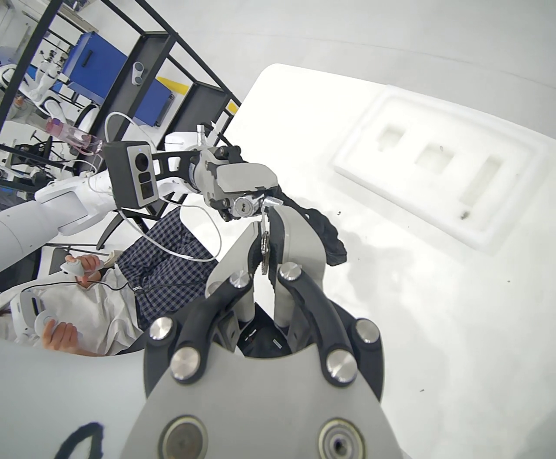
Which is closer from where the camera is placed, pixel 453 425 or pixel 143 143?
pixel 143 143

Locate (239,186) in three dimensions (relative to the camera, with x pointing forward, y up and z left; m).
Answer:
(0.197, 0.032, 0.032)

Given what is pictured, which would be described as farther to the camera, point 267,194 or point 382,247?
point 382,247

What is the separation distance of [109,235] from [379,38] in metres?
1.767

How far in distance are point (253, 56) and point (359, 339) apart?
200.4 centimetres

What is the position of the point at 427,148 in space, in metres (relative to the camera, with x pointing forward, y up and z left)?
(0.379, 0.136, -0.294)

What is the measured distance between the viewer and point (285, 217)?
0.116 metres

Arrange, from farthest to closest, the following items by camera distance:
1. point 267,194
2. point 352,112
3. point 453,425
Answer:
point 352,112 > point 453,425 > point 267,194

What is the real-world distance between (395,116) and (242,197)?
0.408 meters

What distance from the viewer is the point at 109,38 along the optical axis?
10.375 feet

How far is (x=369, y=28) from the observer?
1.167 metres

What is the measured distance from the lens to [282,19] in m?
1.498

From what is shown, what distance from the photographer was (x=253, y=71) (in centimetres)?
153.4

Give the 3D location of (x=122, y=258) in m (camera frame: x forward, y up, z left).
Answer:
(0.835, -0.159, 0.621)

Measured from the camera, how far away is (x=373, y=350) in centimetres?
6.3

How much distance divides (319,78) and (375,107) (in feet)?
0.654

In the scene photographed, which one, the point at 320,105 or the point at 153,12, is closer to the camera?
the point at 320,105

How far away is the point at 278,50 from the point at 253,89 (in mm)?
1146

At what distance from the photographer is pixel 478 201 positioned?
1.070 feet

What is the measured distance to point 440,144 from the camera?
1.212 feet

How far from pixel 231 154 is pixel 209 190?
59 millimetres

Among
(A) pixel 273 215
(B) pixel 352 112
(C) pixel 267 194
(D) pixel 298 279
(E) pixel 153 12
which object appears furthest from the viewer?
(E) pixel 153 12

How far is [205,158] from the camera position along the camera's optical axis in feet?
0.842
